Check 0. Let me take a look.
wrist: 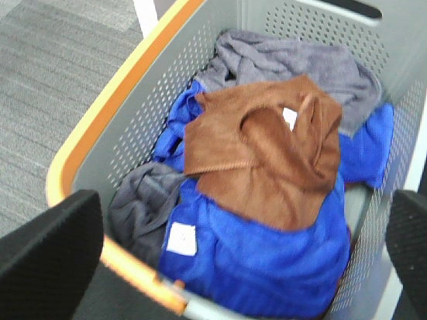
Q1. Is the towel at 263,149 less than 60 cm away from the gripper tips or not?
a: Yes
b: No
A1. a: Yes

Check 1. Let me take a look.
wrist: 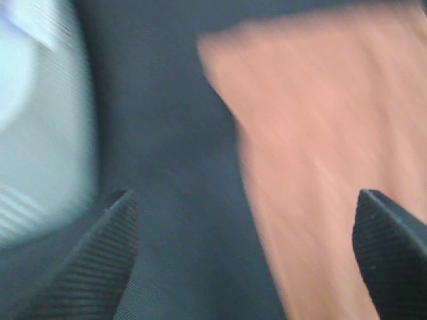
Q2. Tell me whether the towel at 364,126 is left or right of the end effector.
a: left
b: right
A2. b: right

